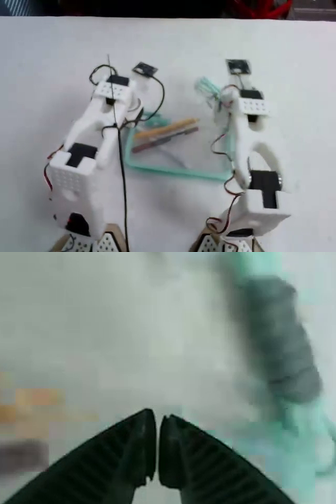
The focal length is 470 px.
depth reading for pixel [143, 290] ... 144 mm
pixel [83, 353] depth estimate ... 150 mm
pixel [247, 253] distance from pixel [297, 342] ... 32 mm
pixel [297, 342] depth (from camera) ... 146 mm
pixel [144, 306] observed depth ... 145 mm
pixel [247, 253] depth ... 140 mm
pixel [101, 299] distance from lens ... 145 mm
